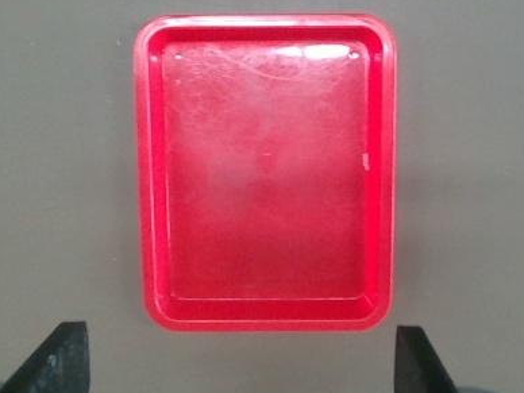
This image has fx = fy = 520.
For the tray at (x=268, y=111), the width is 10in.
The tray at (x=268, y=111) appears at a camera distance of 22in.
